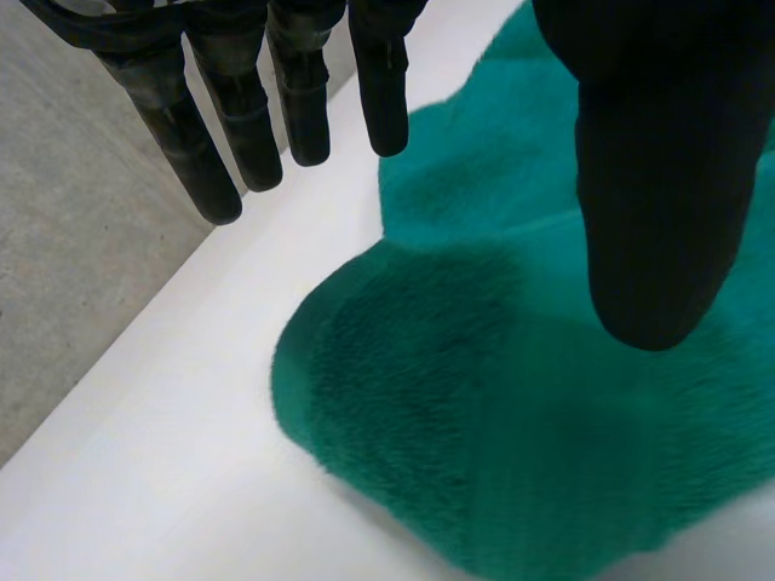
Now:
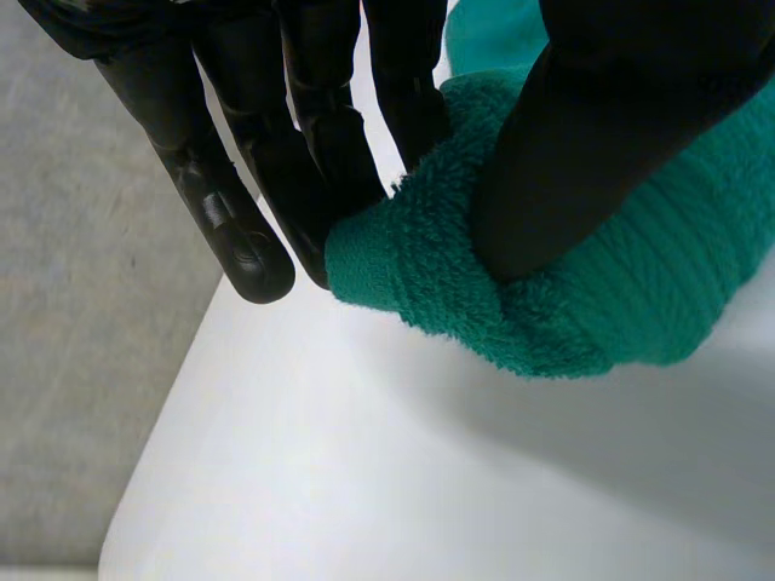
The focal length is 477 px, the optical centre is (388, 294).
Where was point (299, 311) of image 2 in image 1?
[167, 411]
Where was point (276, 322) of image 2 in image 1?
[139, 418]
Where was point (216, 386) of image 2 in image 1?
[44, 485]
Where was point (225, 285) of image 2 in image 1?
[106, 360]
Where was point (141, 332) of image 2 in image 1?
out of view
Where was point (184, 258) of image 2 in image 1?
[66, 321]
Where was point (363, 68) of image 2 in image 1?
[315, 169]
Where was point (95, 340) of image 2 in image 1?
out of view
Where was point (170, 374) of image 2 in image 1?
[0, 456]
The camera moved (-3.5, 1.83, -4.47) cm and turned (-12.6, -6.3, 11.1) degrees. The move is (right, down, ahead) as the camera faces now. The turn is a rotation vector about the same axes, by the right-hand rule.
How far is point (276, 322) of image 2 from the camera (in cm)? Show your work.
Match in image 1: (139, 418)
Lens distortion: small
Corrected for the turn = (139, 418) rotated by (12.6, 6.3, -11.1) degrees = (226, 344)
Shift in x = 226 − 276 = -50 px
Pixels from centre = 226 − 388 = -162 px
Depth = (focal length × move right − pixels from centre × move ahead) ÷ shift = (477 × (-3.5) − (-162) × (-4.47)) ÷ (-50) = (-1669.5 − 724.14) ÷ (-50) = -2393.64 ÷ (-50) = 47.9 cm
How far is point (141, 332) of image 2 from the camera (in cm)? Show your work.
Match in image 1: out of view, so can't triangulate
Depth by eye ≈ 56.7 cm
